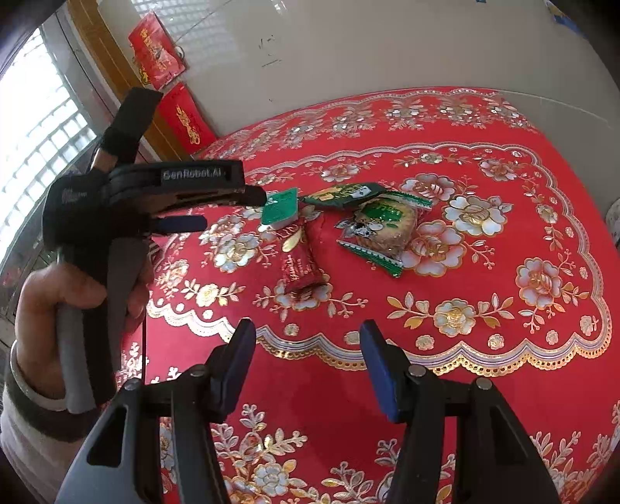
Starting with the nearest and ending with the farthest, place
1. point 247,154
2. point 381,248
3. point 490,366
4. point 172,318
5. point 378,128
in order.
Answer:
point 490,366, point 381,248, point 172,318, point 378,128, point 247,154

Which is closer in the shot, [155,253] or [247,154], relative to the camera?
[155,253]

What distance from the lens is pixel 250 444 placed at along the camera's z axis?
0.14m

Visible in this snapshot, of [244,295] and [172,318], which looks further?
[172,318]

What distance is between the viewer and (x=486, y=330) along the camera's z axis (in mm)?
123

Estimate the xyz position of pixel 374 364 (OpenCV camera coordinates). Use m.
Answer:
(0.028, 0.043, 0.091)

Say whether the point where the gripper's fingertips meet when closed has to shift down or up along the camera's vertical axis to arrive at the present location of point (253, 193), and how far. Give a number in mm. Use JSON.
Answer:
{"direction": "up", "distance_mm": 91}

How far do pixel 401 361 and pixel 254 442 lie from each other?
132mm

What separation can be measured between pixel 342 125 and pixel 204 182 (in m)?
0.34

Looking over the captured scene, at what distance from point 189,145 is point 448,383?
0.94m

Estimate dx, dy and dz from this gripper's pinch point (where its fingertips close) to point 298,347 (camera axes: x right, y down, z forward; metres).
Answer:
(-0.008, 0.028, 0.043)

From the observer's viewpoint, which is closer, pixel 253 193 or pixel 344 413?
pixel 344 413

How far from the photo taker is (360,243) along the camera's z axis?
0.19m

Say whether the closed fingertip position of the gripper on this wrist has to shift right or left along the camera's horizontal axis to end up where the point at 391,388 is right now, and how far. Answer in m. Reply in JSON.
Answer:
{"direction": "right", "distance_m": 0.028}

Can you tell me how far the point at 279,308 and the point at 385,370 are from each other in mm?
133

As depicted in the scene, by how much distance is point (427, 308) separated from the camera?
0.15 m

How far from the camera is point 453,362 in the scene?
12.2 cm

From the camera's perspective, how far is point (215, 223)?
325mm

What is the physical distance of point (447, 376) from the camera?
119mm

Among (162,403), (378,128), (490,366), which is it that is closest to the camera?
(162,403)

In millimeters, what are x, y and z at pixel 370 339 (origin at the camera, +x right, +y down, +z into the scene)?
(28, 35, 100)

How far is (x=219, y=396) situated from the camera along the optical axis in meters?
0.07

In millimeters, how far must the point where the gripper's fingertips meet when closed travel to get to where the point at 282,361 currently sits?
60

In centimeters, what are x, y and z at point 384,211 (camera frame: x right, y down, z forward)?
(6.5, -4.3, 19.1)

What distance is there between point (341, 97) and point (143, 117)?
1.777 ft

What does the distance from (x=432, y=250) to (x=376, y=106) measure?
37.6 cm

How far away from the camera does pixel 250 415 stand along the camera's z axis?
0.492ft
